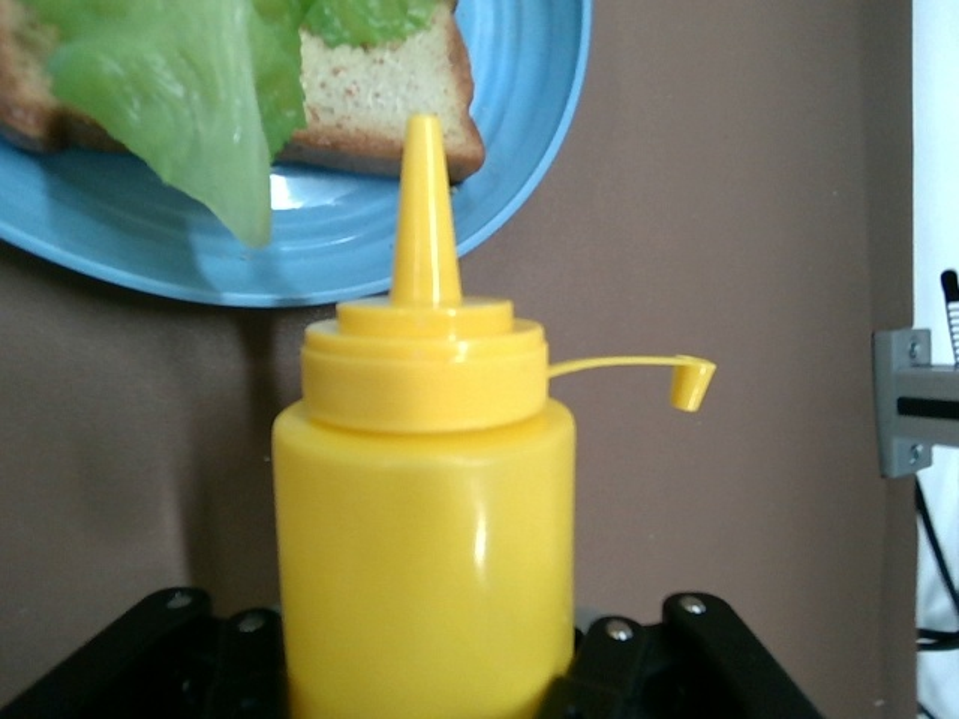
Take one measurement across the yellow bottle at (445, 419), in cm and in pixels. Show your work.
True size: about 4.7 cm
Edge pixels: (281, 415), (573, 423)
Size in the image = sqrt((573 - 281)^2 + (423 - 415)^2) = 292 px
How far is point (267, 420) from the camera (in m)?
0.170
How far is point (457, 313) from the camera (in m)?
0.085
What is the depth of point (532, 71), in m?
0.187
